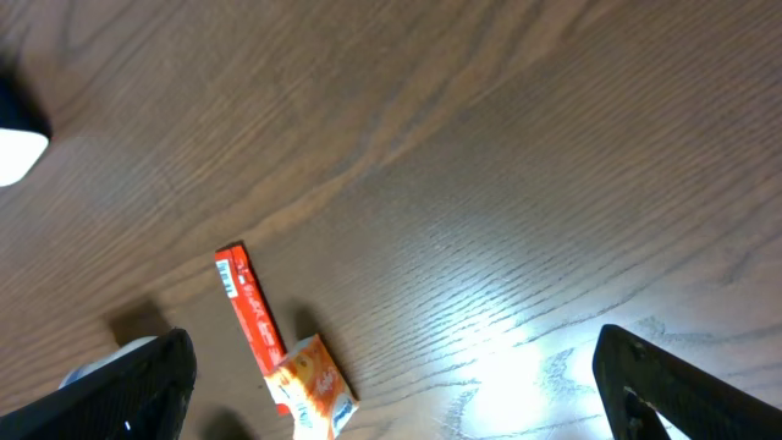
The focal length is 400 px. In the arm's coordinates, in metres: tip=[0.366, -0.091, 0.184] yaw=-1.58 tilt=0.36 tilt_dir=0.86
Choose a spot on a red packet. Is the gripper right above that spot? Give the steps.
Red packet: pixel (242, 287)
Spot straight below the gripper: (466, 216)
Offset right in the picture ≈ -0.184 m
Offset up in the picture ≈ -0.072 m
Picture right, in the arm's axes = (cos(yaw), sin(yaw)) = (cos(-1.58), sin(-1.58)) = (-0.009, -1.000)
Picture up, in the arm's axes = (-sin(yaw), cos(yaw)) = (1.000, -0.009)
Move = offset right × picture right + offset up × picture up = -0.184 × (-0.009, -1.000) + (-0.072) × (1.000, -0.009) = (-0.070, 0.185) m
Goal = tip + move = (0.366, -0.091) + (-0.070, 0.185) = (0.296, 0.094) m
Distance to move = √((-0.070)² + 0.185²) = 0.198 m
Lined up (within 0.02 m)? 0.198 ≥ 0.02, so no
